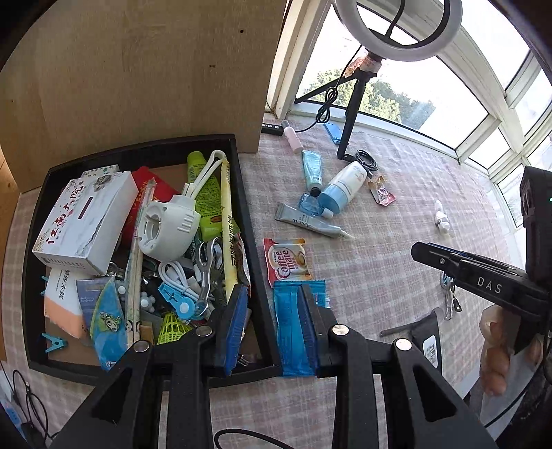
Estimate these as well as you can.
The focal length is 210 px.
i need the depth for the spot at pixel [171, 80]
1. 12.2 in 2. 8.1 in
2
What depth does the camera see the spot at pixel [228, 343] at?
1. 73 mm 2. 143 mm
1
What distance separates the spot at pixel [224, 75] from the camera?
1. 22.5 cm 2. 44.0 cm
1
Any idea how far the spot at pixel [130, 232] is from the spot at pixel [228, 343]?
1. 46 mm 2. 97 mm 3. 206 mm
3
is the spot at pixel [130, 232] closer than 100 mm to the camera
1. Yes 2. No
2
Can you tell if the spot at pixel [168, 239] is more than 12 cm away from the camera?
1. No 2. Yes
2
